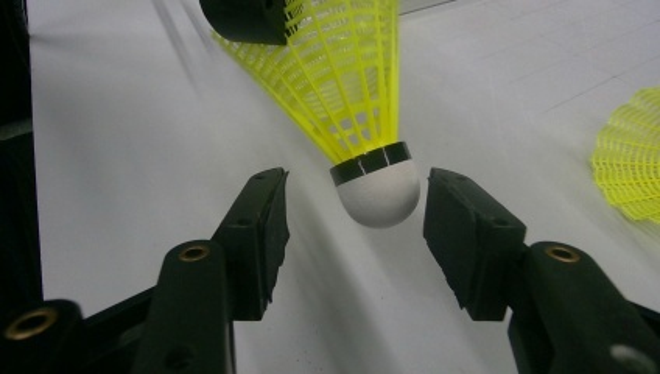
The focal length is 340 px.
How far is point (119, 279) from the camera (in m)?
0.140
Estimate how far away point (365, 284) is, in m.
0.141
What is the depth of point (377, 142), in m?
0.091
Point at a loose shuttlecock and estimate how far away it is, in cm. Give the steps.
Location: (631, 164)
Opposite edges: (624, 103), (624, 215)
Size in pixels = 215 - 103 = 112 px
Actual size ≈ 5.5 cm
Depth = focal length * actual size / size in pixels = 340 * 5.5 / 112 = 16.7 cm
